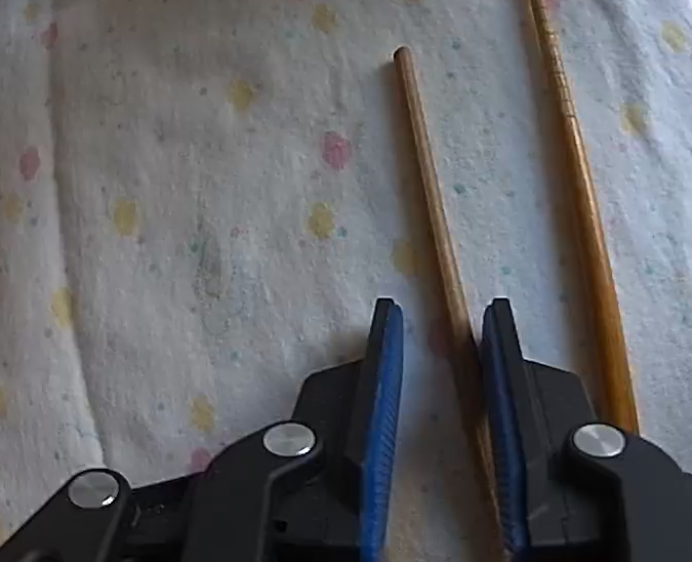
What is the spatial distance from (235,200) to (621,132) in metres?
0.092

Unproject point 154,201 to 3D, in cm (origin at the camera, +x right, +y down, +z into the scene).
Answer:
(-4.7, -1.8, 14.7)

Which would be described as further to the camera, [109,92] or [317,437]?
[109,92]

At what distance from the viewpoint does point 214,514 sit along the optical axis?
0.242 feet

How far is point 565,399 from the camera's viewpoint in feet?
0.294

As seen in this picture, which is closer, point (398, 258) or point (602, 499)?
point (602, 499)

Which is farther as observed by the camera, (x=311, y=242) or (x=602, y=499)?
(x=311, y=242)

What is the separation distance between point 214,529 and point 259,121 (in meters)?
0.102

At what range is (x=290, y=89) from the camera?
0.148 metres

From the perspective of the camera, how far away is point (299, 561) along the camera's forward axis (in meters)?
0.075

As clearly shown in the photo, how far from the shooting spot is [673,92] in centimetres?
13.4

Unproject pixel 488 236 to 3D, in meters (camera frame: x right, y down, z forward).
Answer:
(0.031, -0.009, 0.135)

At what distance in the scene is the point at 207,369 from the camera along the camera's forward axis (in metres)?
0.138

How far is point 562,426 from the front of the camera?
8.4 cm

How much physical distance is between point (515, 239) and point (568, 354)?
0.028 m

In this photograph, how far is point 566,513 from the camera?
0.232 ft

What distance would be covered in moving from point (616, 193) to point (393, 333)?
0.062 metres

